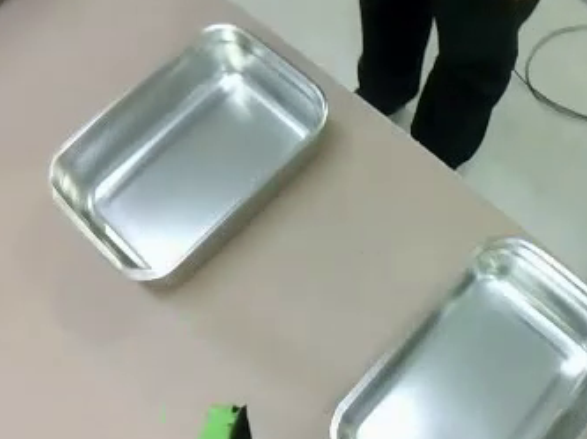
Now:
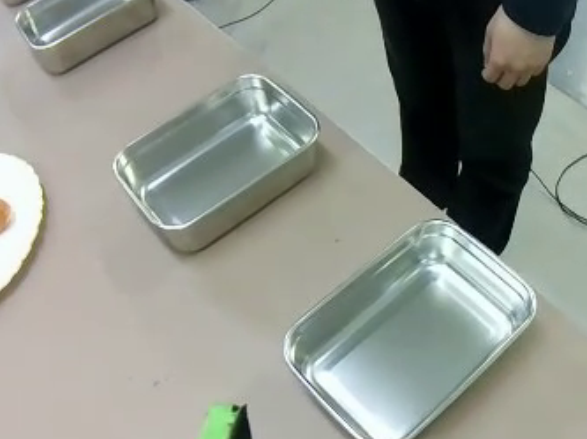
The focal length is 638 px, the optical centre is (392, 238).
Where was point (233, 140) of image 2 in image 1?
[199, 111]
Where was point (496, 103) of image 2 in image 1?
[492, 5]
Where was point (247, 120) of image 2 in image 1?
[216, 83]
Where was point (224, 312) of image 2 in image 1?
[230, 368]
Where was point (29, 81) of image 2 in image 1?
out of view
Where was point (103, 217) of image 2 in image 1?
[43, 241]
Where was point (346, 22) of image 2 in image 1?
out of view
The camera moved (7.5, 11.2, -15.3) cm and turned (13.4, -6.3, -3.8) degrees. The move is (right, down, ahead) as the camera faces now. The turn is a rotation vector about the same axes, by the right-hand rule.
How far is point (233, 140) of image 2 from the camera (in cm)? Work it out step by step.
In image 1: (199, 111)
Lens distortion: too large to triangulate
Estimated depth ≈ 64.7 cm
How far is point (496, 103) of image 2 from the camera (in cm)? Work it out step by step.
In image 1: (492, 5)
Lens distortion: too large to triangulate
Estimated depth ≈ 104.1 cm
